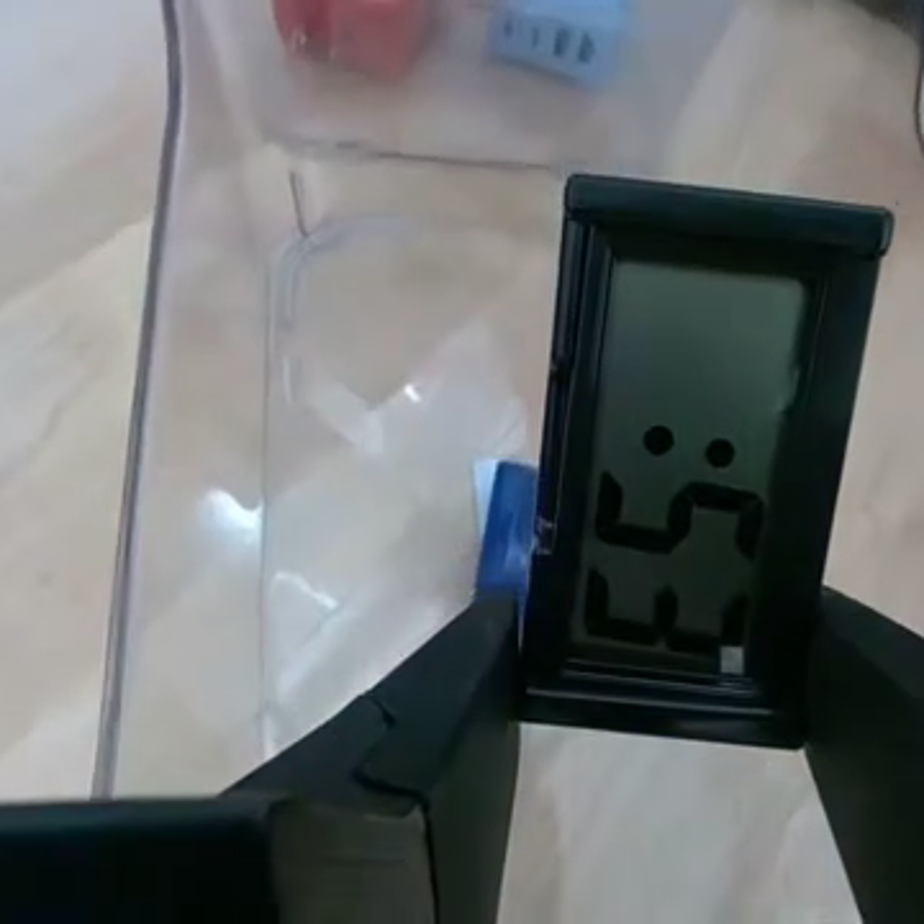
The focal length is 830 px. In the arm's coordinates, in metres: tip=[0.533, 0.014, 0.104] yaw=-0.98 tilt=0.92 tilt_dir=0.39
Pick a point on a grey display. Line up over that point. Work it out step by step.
Grey display: pixel (694, 450)
Spot straight below the gripper: (650, 615)
Offset right in the picture: about -0.002 m
Offset up in the picture: about 0.012 m
Picture right, in the arm's axes = (cos(yaw), sin(yaw)) = (cos(-0.98), sin(-0.98)) = (0.557, -0.830)
Picture up, in the arm's axes = (-sin(yaw), cos(yaw)) = (0.830, 0.557)
Move = offset right * picture right + offset up * picture up = -0.002 * (0.557, -0.830) + 0.012 * (0.830, 0.557) = (0.009, 0.008) m
Target = tip + move = (0.533, 0.014) + (0.009, 0.008) = (0.542, 0.022) m
Distance to move = sqrt(0.009^2 + 0.008^2) = 0.012 m
Lined up before moving (within 0.02 m)? 0.012 < 0.02, so yes
